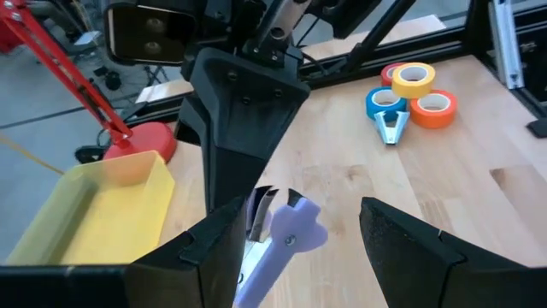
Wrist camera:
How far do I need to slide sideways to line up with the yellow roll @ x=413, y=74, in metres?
0.206 metres right or so.
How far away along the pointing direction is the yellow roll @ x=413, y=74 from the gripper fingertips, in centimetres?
About 35.9 centimetres along the axis.
